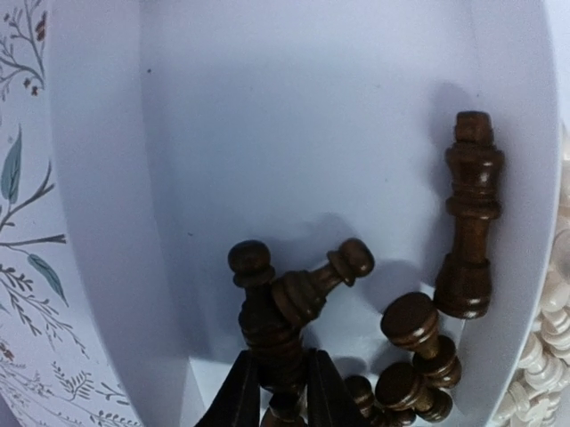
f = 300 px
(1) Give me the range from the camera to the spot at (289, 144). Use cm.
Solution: Depth: 7.8 cm.
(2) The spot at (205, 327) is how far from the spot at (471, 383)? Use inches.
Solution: roughly 3.7 in
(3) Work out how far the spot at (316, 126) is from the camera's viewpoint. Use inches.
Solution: I'd estimate 3.0 in.
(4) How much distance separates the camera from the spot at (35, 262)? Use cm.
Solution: I'd estimate 9.8 cm.
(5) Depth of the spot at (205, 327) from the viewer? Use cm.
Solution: Its depth is about 9.4 cm.
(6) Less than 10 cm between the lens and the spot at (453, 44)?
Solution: Yes.
